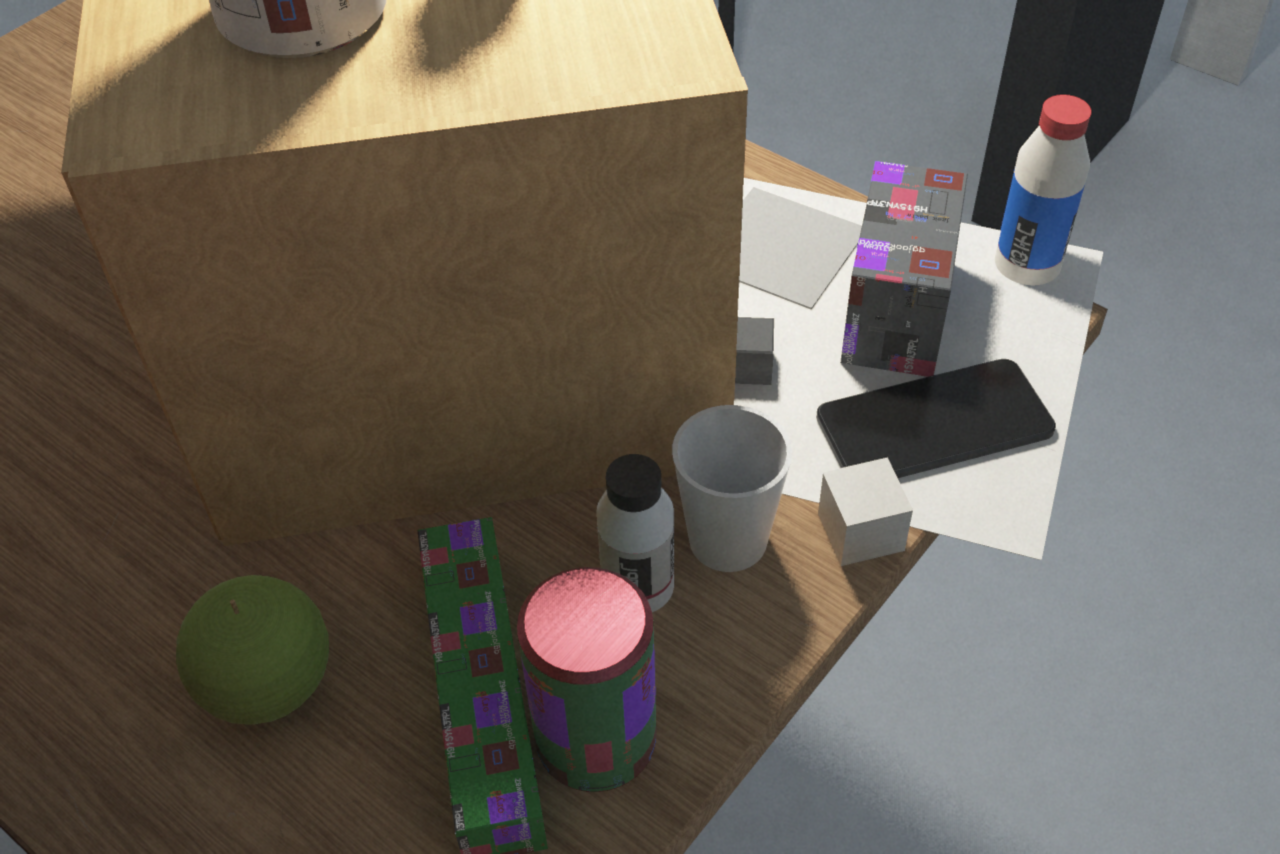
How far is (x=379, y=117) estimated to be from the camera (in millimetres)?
668

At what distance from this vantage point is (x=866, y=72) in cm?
264.5

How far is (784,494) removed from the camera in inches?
34.69

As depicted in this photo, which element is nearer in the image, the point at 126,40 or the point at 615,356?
the point at 126,40

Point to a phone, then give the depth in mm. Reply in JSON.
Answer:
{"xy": [937, 419], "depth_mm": 906}

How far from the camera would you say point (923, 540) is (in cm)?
86.5

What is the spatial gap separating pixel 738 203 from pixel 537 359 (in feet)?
0.479

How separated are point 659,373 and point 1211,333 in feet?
5.374

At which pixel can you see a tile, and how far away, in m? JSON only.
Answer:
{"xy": [792, 247], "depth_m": 1.022}

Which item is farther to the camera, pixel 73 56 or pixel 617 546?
pixel 73 56

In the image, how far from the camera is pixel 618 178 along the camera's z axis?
0.702m

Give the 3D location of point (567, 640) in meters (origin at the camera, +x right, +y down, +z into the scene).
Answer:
(-0.035, 0.102, 0.675)

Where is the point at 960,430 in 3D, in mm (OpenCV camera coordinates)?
(204, 2, 900)

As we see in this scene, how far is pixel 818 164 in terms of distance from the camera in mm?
2478

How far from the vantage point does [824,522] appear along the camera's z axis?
86.0cm

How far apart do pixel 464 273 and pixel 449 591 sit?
182 mm

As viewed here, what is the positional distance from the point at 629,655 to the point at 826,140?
197.9cm

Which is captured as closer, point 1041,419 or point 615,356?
point 615,356

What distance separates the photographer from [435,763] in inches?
30.25
